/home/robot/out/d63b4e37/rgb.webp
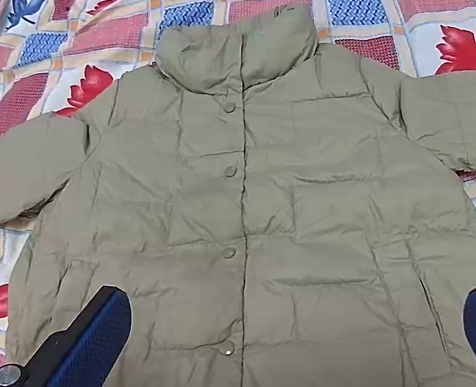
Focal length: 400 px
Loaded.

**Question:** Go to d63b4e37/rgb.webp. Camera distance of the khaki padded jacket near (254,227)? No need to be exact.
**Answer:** ~0.43 m

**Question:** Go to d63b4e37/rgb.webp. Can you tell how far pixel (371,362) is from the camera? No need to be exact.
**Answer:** ~0.32 m

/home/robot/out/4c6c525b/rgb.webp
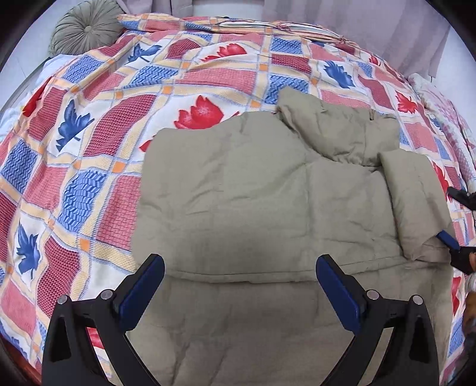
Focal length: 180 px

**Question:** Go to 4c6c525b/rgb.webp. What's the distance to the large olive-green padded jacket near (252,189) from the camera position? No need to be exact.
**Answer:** ~0.19 m

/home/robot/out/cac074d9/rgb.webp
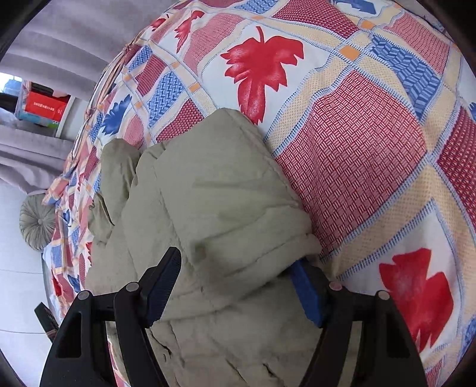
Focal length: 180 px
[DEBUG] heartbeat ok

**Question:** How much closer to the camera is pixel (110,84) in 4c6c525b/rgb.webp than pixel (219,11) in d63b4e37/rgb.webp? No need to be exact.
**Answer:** 0.35 m

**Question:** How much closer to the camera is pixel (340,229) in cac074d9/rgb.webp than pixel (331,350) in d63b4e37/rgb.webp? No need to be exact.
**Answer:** 0.22 m

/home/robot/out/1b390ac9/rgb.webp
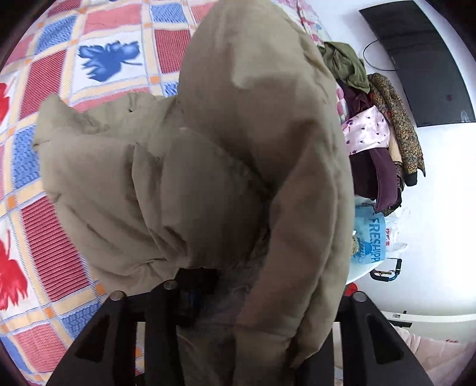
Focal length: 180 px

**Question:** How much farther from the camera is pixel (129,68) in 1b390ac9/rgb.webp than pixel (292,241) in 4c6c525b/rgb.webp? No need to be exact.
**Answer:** 0.06 m

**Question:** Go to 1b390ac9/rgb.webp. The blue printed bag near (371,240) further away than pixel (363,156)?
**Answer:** yes

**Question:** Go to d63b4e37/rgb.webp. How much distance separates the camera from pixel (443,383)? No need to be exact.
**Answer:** ~0.30 m

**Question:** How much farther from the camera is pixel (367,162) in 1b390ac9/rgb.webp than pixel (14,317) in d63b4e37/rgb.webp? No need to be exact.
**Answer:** 0.09 m

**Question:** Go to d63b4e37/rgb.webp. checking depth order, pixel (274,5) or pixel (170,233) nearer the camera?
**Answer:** pixel (170,233)

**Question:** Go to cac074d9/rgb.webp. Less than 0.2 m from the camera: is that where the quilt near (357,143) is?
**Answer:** yes

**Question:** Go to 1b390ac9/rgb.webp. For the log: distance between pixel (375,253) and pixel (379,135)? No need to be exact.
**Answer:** ~0.64 m

